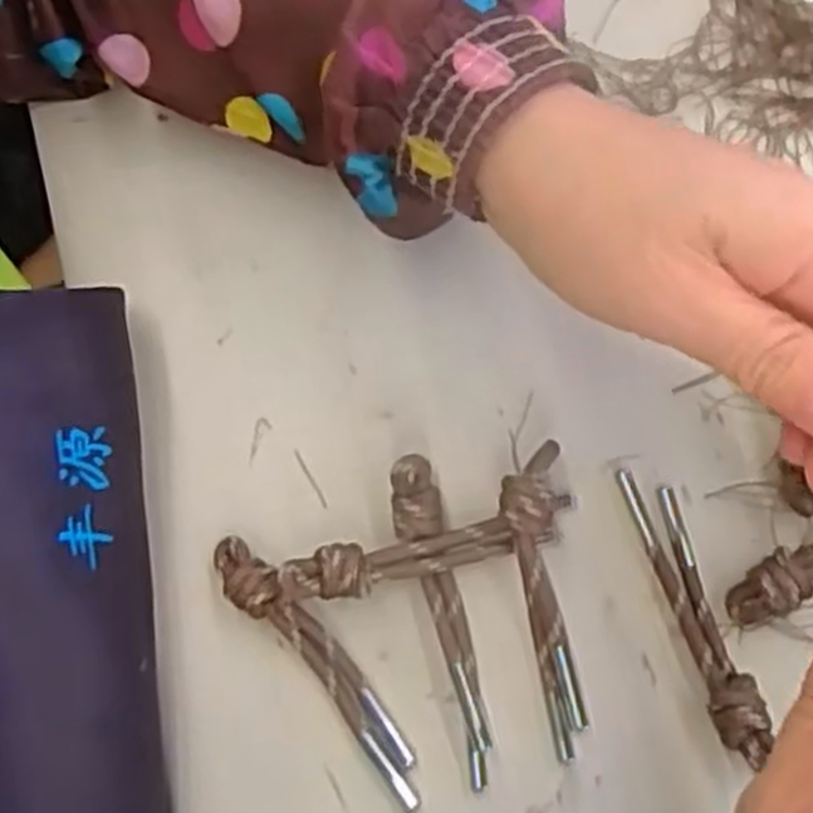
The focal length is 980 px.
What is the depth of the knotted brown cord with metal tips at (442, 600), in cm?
29.0
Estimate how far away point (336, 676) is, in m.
0.282
